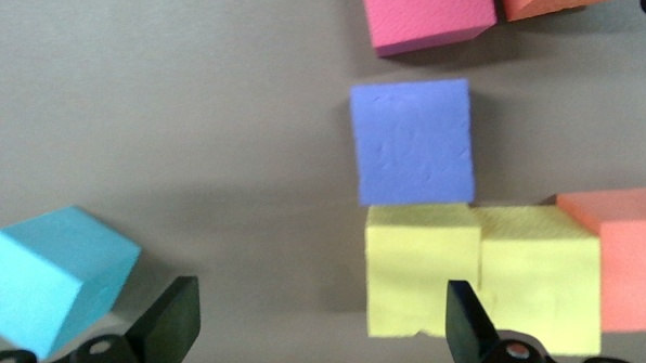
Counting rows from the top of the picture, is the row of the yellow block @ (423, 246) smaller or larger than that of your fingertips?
The row number is smaller for the yellow block @ (423, 246).
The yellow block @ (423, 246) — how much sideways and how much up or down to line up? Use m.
Just 0.048 metres to the right and 0.004 metres up.
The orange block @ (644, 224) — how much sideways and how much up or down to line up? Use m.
Just 0.156 metres to the right and 0.018 metres up.
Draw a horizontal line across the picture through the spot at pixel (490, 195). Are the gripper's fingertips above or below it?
The gripper's fingertips appear below the spot at pixel (490, 195) in the picture.
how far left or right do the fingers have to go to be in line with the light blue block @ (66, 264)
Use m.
Should be 0.158 metres to the left.
